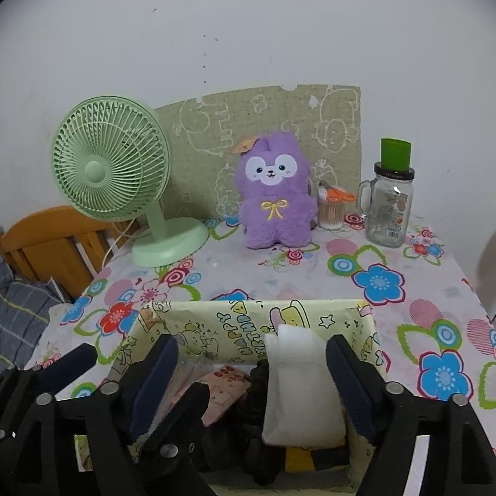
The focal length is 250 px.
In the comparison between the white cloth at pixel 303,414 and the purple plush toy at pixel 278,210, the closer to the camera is the white cloth.
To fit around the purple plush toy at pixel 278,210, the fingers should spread 0.12m.
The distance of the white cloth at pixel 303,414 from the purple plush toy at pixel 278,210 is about 0.32m.
